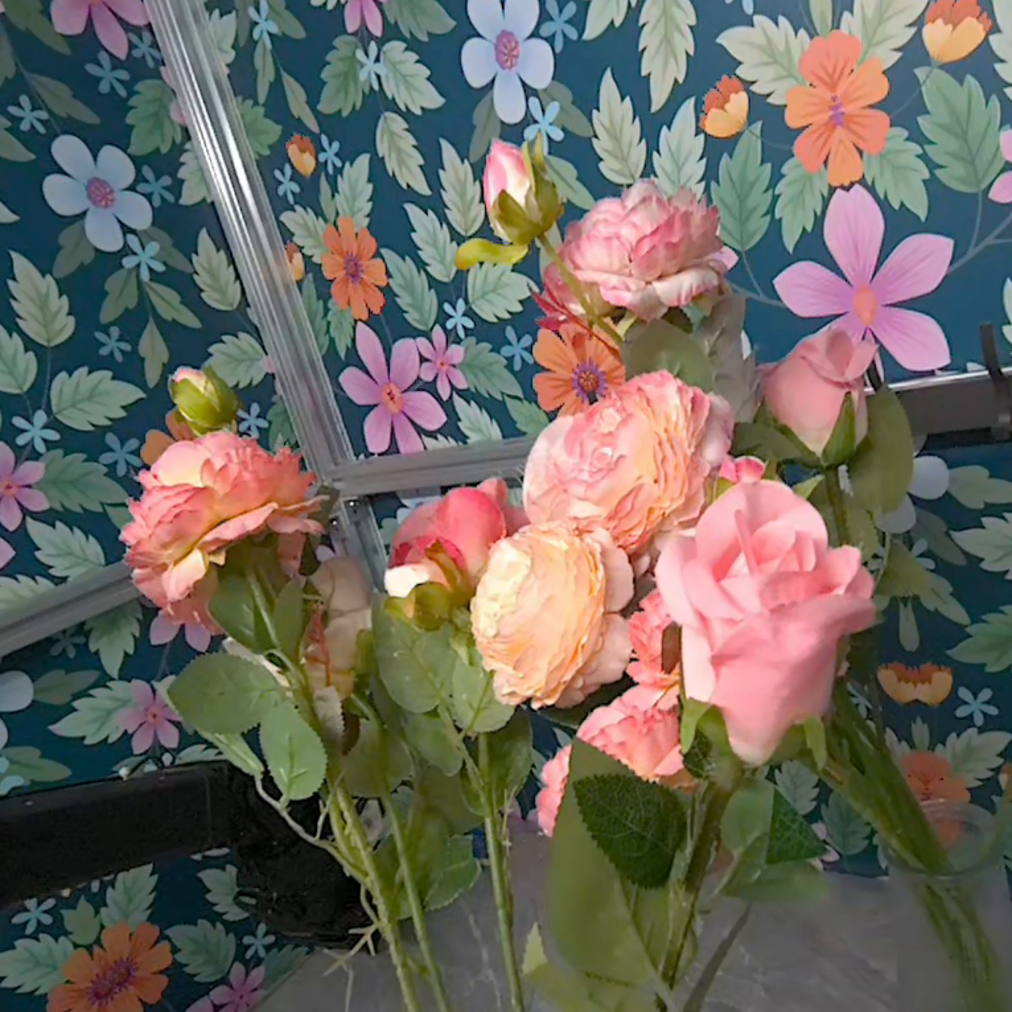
Within the frame, could more equal-width items be lined up side by side to the right of the pink rose at 772,596 than to its left?
1. yes
2. no
2. no
To group a napkin with the pink rose at 772,596, which side of the photo, left or right, should it be placed on?
1. left
2. right
2. right
